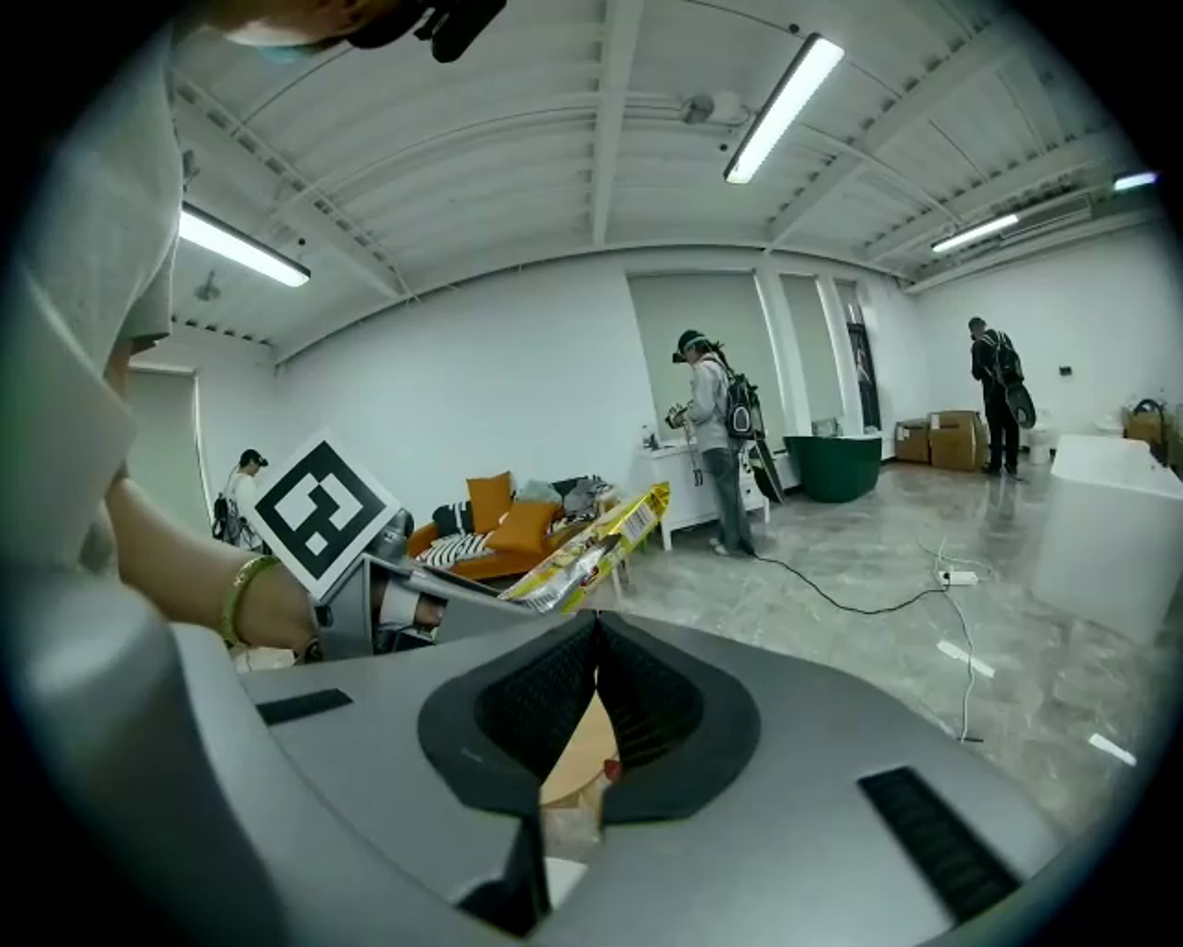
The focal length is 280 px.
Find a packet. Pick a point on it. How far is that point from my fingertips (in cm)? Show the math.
Where the fingertips would meet: at (579, 606), depth ~ 10.7 cm
Packet: at (592, 541), depth ~ 22.1 cm
Ahead = object depth - fingertip depth = 22.1 - 10.7 = 11.4 cm
Right of the fingertips ~ 0.3 cm
Down from the fingertips ~ 0.0 cm
Straight-line distance = sqrt(ahead**2 + right**2 + down**2) = sqrt(11.4**2 + 0.3**2 + 0.0**2) = 11.4 cm
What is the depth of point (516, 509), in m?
2.069
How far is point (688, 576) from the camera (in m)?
1.672
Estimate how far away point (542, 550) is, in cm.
174.5
